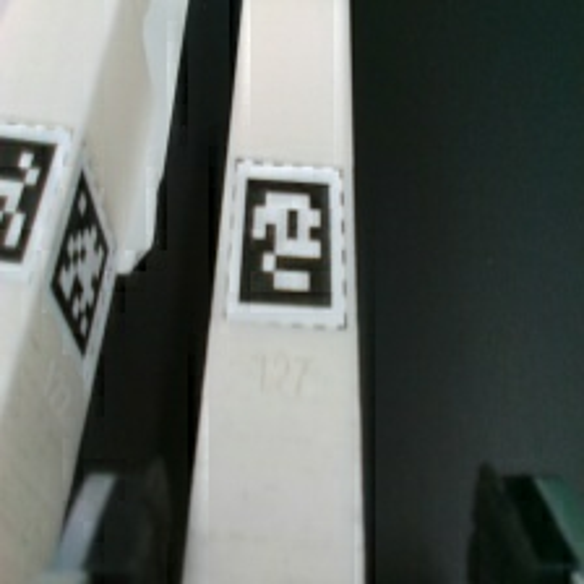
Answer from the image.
[request] Taking the point at (288,298) as the closer one, how much farther is the point at (543,123)?
[A] 6.4 centimetres
[B] 3.0 centimetres
[reply] A
[request] depth from camera for the point at (332,436)
[A] 4.0 centimetres
[B] 7.7 centimetres
[reply] B
[request] Depth order question: does the point at (400,152) come after the point at (306,131) going away from the camera?
[A] No
[B] Yes
[reply] B
